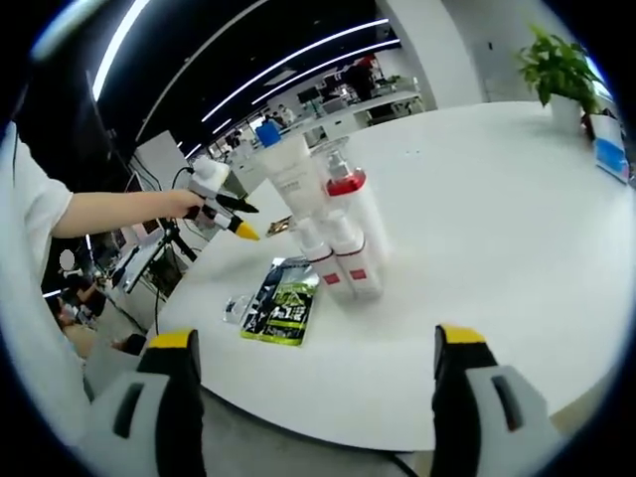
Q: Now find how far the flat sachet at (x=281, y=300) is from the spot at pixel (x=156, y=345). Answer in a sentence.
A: The straight-line distance between the spot at pixel (x=156, y=345) and the flat sachet at (x=281, y=300) is 22.6 cm.
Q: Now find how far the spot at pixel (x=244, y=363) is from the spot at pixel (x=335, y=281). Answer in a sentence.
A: The straight-line distance between the spot at pixel (x=335, y=281) and the spot at pixel (x=244, y=363) is 16.8 cm.
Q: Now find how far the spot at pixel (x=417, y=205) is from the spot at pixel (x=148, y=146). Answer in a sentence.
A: The straight-line distance between the spot at pixel (x=148, y=146) and the spot at pixel (x=417, y=205) is 487.7 cm.
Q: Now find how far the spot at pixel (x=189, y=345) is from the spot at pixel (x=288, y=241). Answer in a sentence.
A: The straight-line distance between the spot at pixel (x=288, y=241) and the spot at pixel (x=189, y=345) is 34.7 cm.
